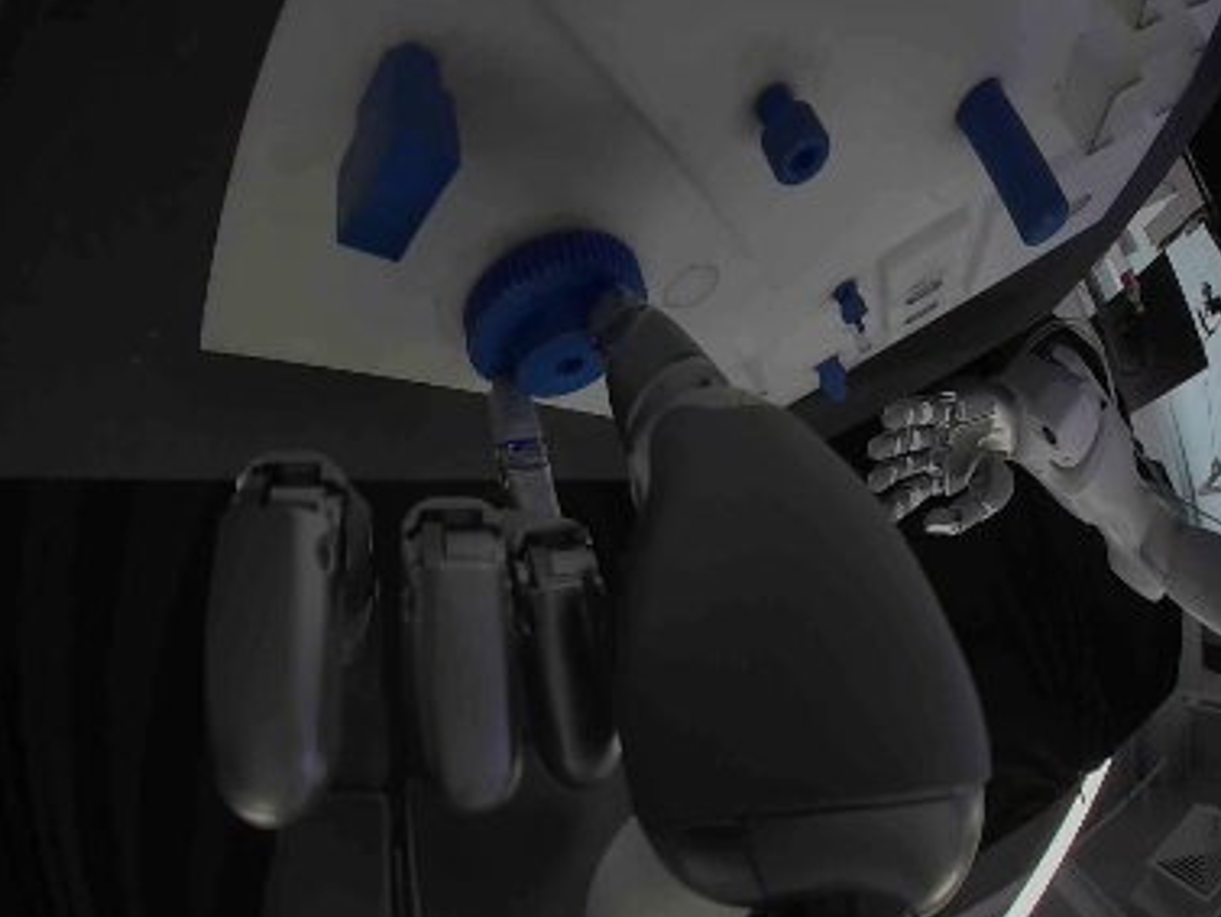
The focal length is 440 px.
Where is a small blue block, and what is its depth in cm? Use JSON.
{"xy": [403, 150], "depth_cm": 5.2}
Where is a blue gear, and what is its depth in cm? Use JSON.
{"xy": [526, 319], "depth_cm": 12.6}
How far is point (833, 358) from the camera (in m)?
0.299
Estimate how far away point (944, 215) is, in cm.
16.5
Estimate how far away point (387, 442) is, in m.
0.192
